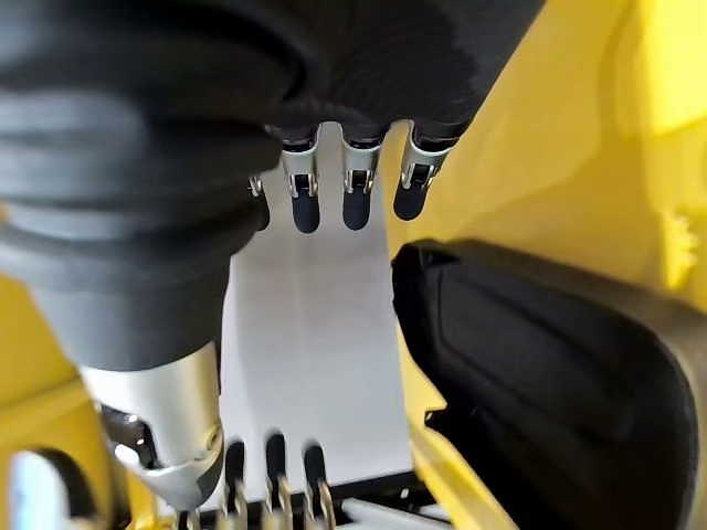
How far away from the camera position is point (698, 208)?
0.12 m

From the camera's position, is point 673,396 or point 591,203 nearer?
point 673,396

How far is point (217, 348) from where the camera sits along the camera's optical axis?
8.6 cm

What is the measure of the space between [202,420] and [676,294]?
0.562 ft

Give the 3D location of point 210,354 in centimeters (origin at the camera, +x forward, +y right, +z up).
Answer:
(8.3, -3.0, -1.7)

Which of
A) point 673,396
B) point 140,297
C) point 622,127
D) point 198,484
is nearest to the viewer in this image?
point 140,297

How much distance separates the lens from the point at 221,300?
7.7cm

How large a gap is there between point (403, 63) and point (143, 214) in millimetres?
54

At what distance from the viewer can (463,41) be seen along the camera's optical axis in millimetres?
64

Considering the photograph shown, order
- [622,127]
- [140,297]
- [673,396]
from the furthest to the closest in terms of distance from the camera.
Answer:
[622,127], [673,396], [140,297]

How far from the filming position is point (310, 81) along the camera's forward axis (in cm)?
6.1

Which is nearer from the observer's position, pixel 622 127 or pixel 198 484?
pixel 198 484

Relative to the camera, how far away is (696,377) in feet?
0.37

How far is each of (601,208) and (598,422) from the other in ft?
0.31

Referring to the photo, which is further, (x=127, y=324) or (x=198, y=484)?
(x=198, y=484)

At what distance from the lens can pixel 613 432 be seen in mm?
143

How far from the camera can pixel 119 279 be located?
5.9 cm

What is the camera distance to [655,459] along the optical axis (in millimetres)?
124

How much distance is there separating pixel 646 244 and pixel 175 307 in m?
0.17

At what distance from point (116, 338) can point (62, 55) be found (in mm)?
48

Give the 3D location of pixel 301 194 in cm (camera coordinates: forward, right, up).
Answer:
(16.2, -1.6, 4.1)

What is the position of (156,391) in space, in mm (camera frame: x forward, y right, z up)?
(78, -40, -24)
